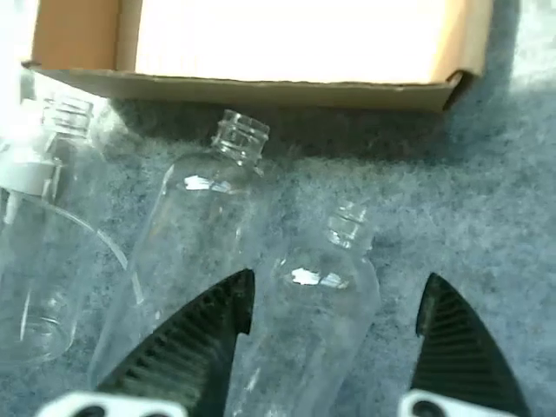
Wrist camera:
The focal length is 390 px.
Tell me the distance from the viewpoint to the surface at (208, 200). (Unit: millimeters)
Roughly 168 millimeters from the viewpoint.
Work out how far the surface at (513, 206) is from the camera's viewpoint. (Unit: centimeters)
It's about 14 centimeters away.
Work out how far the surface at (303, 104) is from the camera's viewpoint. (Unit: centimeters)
Looks like 15 centimeters.
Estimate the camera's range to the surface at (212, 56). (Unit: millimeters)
About 168 millimeters.
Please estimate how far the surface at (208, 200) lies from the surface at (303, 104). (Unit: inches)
Best guess: 2 inches.
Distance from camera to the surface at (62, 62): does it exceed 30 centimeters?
No
